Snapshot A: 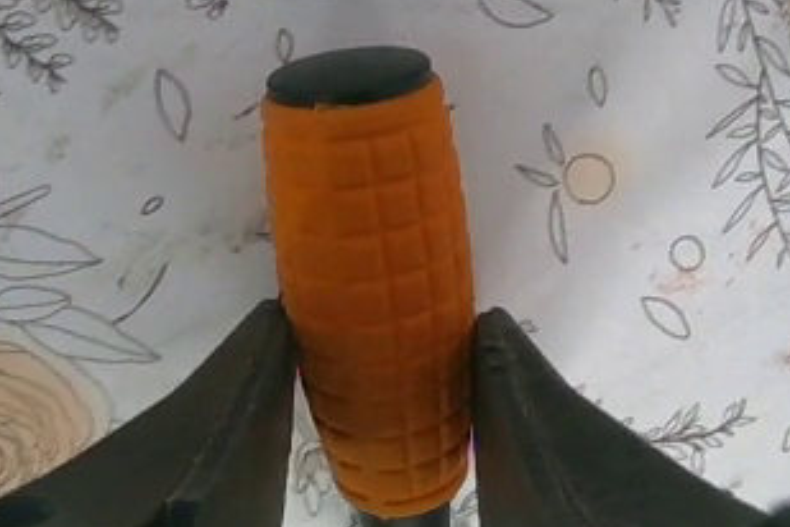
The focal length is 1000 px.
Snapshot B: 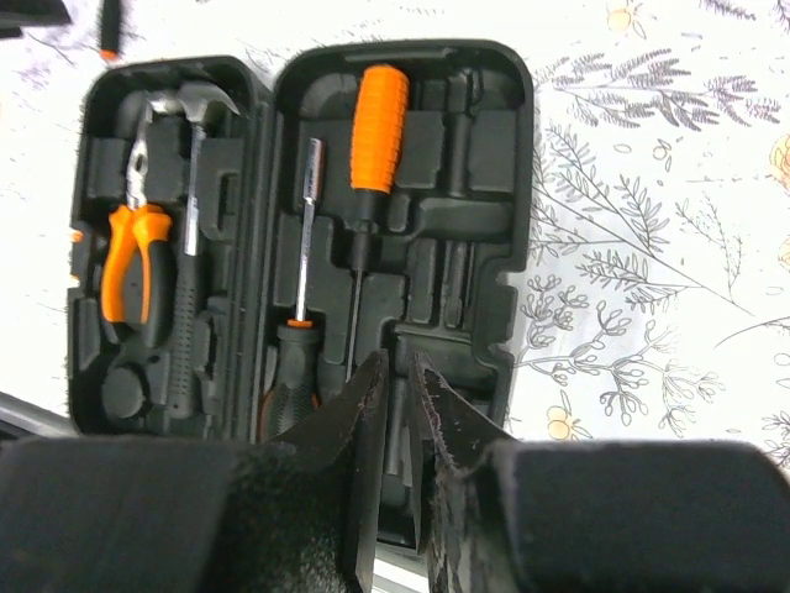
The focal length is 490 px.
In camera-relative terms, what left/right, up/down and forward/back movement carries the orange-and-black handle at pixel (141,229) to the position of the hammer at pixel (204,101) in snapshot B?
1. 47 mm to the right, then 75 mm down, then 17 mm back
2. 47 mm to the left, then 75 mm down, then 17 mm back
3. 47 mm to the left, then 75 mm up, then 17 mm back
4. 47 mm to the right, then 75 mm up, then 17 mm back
4
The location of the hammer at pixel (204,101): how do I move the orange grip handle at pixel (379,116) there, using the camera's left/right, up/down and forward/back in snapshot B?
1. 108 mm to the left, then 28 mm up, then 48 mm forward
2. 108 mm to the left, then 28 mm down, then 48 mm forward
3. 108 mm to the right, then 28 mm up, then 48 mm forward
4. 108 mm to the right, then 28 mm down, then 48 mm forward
1
